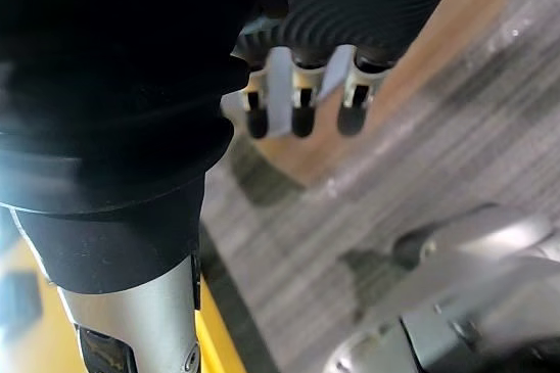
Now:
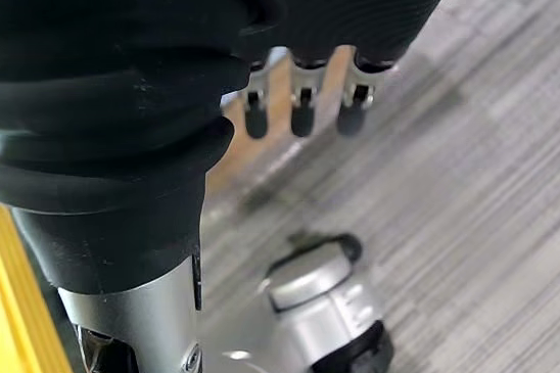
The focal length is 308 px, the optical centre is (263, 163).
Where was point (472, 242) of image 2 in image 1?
out of view
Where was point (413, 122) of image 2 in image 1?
[559, 75]
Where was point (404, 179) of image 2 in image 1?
[556, 139]
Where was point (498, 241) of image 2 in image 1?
out of view
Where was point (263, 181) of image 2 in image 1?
[380, 156]
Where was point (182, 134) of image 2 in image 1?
on the gripper
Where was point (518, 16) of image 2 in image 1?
out of view
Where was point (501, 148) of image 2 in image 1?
out of view
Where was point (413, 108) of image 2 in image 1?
[557, 61]
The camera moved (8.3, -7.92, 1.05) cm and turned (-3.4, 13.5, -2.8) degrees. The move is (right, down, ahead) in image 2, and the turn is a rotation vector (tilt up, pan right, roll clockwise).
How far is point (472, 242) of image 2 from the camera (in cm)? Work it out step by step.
In image 1: out of view, so can't triangulate
Estimated depth ≈ 53.1 cm
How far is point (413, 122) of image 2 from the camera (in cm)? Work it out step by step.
In image 1: (559, 75)
Lens distortion: small
Corrected for the turn = (559, 75) rotated by (3.4, -13.5, 2.8) degrees = (450, 82)
Parallax in y = 82 - 122 = -40 px
Pixels from centre = 82 - 163 = -81 px
Depth = (focal length * move down - pixels from centre * move ahead) / parallax = (308 * (-7.92) - (-81) * 1.05) / (-40) = (-2439.36 - (-85.05)) / (-40) = -2354.31 / (-40) = 58.9 cm
